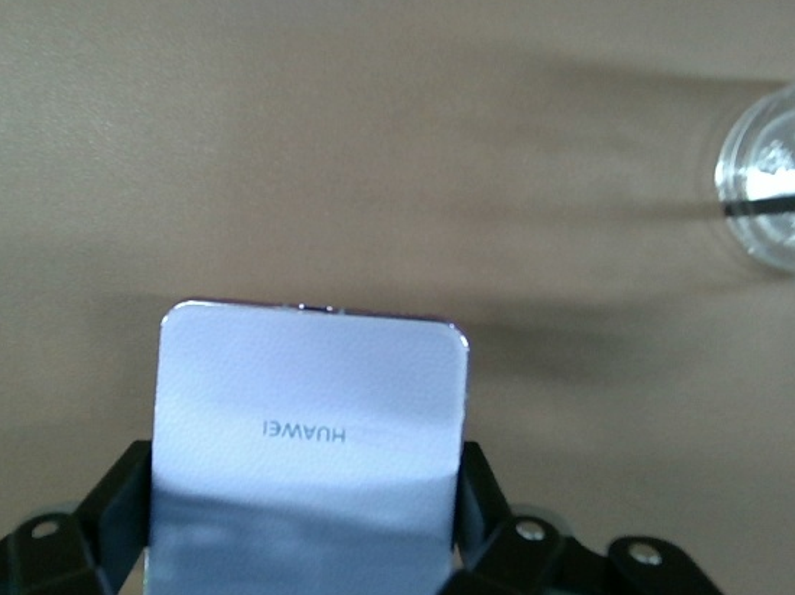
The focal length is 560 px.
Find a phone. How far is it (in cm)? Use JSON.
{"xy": [307, 441], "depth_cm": 12.9}
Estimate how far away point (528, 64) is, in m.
0.177
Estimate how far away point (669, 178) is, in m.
0.181
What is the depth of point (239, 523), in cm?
12.9
